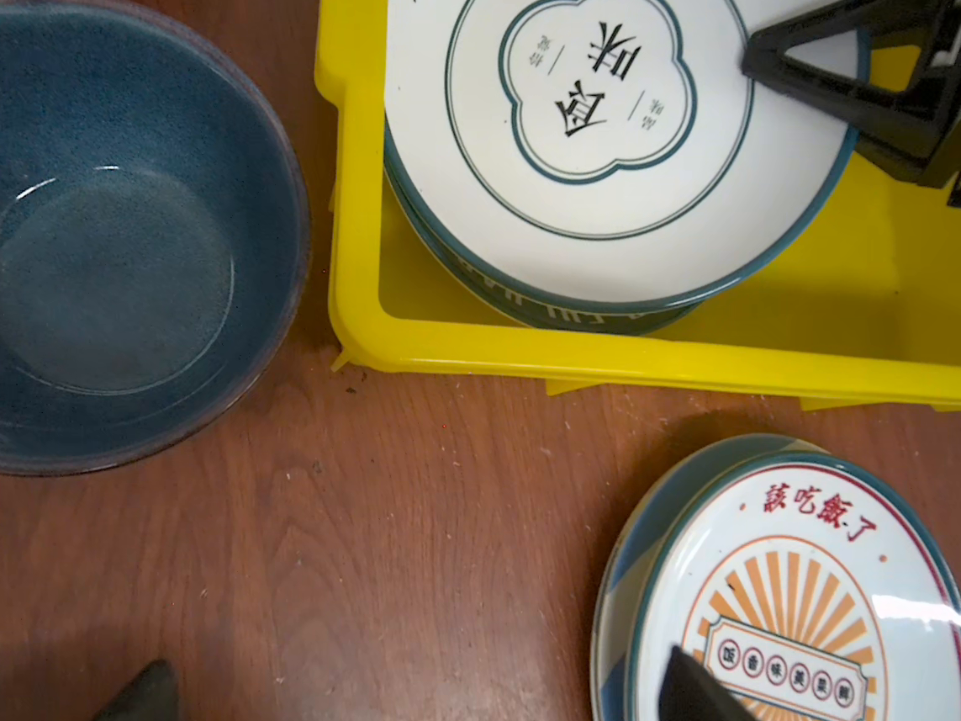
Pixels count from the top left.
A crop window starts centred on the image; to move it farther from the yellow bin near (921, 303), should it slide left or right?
left
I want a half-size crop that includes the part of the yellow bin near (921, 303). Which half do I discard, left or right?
left
